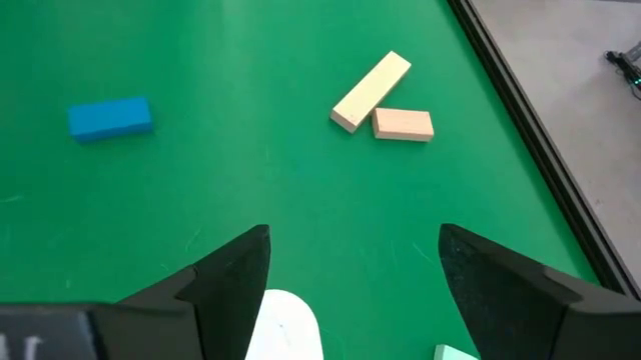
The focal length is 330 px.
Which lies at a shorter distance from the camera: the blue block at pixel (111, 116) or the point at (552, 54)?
the blue block at pixel (111, 116)
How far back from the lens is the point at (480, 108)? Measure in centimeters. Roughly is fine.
about 38 centimeters
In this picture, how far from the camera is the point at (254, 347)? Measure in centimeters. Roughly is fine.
about 16 centimeters
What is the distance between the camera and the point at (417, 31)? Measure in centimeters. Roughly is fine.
about 42 centimeters
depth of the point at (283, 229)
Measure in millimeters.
about 271 millimeters
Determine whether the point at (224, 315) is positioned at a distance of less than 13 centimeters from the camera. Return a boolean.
true
